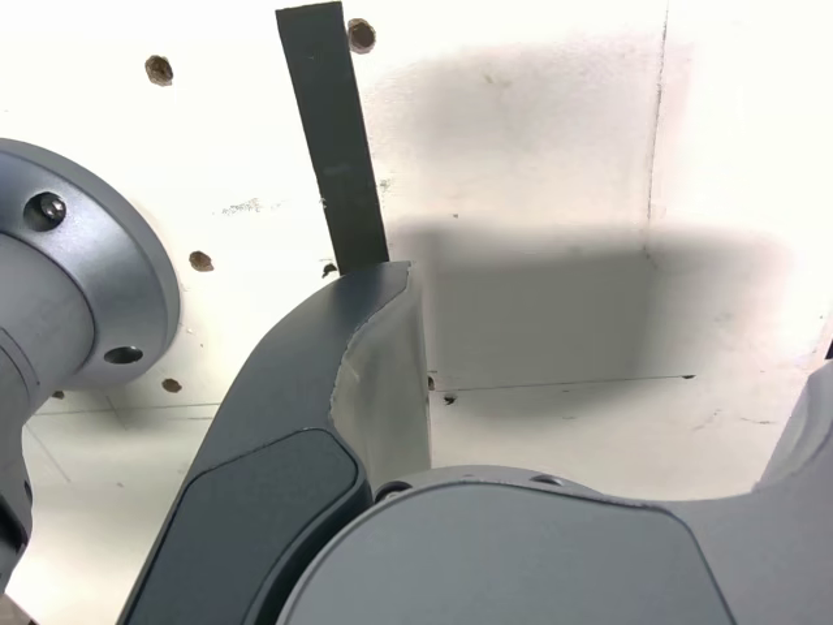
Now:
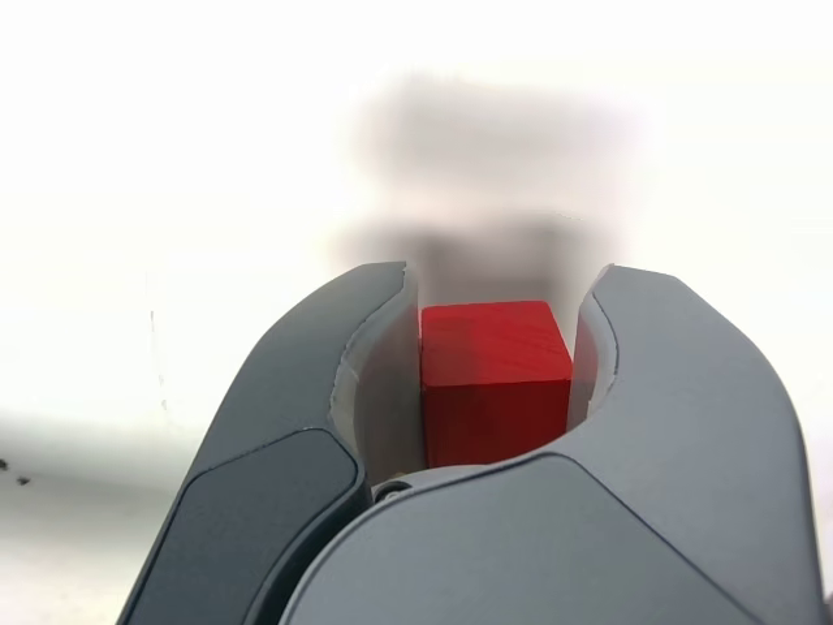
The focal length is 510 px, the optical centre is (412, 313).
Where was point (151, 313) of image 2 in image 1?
[660, 102]
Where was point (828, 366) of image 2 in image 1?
out of view
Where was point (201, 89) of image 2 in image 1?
out of view
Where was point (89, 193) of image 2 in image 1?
out of view
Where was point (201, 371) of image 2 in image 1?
[710, 182]
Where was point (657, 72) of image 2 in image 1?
out of view
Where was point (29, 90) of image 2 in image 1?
out of view
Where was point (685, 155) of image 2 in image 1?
out of view
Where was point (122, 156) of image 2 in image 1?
out of view
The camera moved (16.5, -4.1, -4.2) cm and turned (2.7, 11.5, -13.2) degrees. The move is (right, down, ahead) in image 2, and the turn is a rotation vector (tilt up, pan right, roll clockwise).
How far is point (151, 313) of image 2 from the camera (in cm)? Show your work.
In image 1: (660, 102)
Lens distortion: small
Corrected for the turn = (660, 102) rotated by (-2.7, -11.5, 13.2) degrees = (575, 190)
Shift in x = 575 − 151 = 424 px
Pixels from centre = 575 − 412 = 163 px
Depth = (focal length × move right − pixels from centre × move ahead) ÷ shift = (510 × 16.5 − 163 × (-4.2)) ÷ 424 = (8415 − (-684.6)) ÷ 424 = 9099.6 ÷ 424 = 21.5 cm
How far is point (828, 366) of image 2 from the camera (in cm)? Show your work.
In image 1: out of view, so can't triangulate
Depth ≈ 22.6 cm
